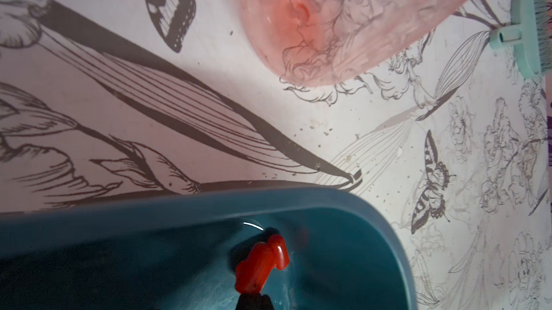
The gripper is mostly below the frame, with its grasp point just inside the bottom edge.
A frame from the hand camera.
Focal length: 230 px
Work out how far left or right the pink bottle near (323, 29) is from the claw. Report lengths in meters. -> 0.042 meters to the right, approximately.
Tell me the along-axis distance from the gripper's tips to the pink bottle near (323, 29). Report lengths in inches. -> Around 4.0 inches forward.
